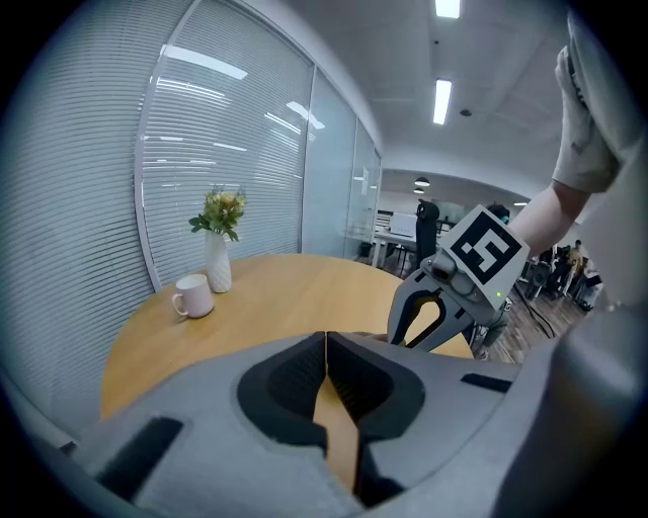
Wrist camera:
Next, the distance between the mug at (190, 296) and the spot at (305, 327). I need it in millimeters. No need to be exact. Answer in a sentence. In the real scene, the mug at (190, 296) and the spot at (305, 327) are separated by 296 millimeters, point to point.
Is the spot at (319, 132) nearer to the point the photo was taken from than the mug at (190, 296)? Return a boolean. false
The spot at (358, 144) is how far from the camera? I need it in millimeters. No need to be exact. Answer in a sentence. The z-distance from the camera to the spot at (358, 144) is 1882 millimeters.
